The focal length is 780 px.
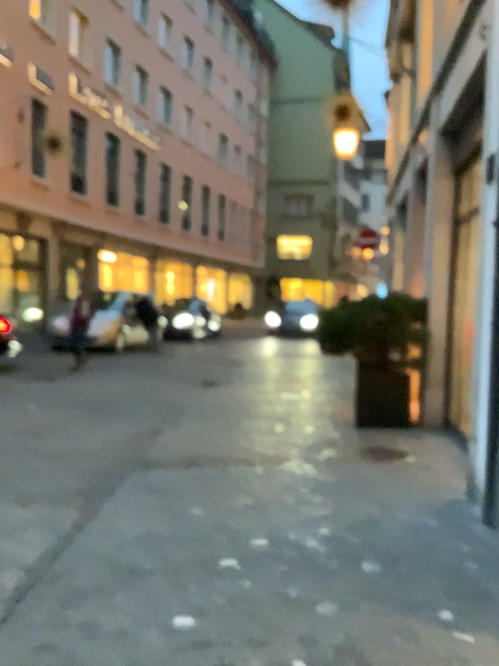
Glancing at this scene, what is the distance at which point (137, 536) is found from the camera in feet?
14.0

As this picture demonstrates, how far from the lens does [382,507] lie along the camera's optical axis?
483 centimetres

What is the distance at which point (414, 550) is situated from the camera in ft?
13.0

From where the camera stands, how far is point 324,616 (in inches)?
123

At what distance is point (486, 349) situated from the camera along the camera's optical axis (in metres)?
4.59

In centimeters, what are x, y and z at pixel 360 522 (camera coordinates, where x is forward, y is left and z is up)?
(451, -65, -112)

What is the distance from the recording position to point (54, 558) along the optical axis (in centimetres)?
390

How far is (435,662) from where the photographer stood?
269 cm

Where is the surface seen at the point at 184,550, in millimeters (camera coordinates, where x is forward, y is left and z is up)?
(4012, 342, -1136)

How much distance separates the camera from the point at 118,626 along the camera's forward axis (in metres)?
3.06

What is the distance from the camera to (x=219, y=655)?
2.79 meters
